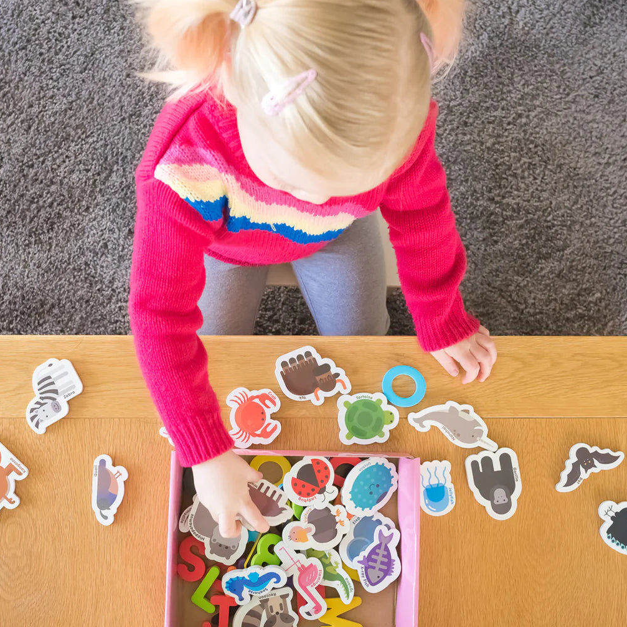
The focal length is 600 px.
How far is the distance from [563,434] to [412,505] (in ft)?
0.66

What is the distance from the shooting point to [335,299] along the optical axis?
0.88 meters

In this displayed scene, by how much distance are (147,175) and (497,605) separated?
573 millimetres

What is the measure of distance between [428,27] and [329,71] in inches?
4.3

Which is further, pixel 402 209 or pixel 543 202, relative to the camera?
pixel 543 202

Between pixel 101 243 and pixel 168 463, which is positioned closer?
pixel 168 463

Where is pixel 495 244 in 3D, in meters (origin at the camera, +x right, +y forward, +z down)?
(0.36, 1.20, -0.14)

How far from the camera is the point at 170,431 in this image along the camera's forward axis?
60 centimetres

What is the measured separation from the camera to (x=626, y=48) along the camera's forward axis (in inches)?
50.0

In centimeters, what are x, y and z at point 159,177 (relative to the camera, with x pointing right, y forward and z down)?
(-15, 58, -13)

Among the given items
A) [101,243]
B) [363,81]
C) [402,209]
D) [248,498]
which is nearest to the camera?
[363,81]

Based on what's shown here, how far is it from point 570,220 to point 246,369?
844mm

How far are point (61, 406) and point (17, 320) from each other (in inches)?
23.2

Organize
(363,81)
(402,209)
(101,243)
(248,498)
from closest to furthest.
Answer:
(363,81), (248,498), (402,209), (101,243)

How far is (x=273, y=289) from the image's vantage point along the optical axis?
3.86 feet

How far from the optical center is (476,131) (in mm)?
1230

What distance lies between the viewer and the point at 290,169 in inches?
19.3

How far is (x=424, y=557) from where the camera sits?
0.63m

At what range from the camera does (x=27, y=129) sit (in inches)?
46.9

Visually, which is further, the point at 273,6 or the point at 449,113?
the point at 449,113

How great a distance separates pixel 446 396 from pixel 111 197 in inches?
31.9

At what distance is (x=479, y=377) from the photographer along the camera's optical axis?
26.7 inches

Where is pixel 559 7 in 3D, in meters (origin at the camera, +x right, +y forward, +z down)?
(0.52, 1.27, -0.65)
